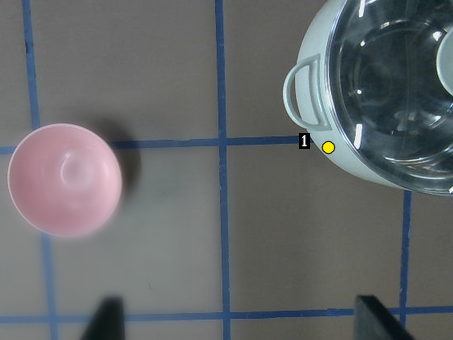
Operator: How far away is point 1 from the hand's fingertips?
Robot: That's about 29.6 cm.
